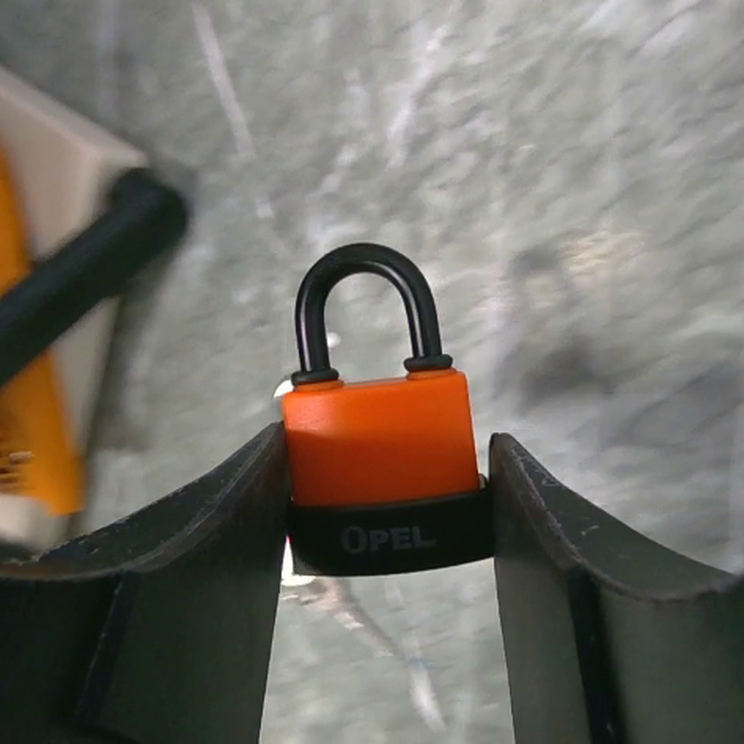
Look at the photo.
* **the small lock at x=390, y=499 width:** 1.6 inches.
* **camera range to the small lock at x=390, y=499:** 5.2 inches.
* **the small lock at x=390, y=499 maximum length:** 2.8 inches.
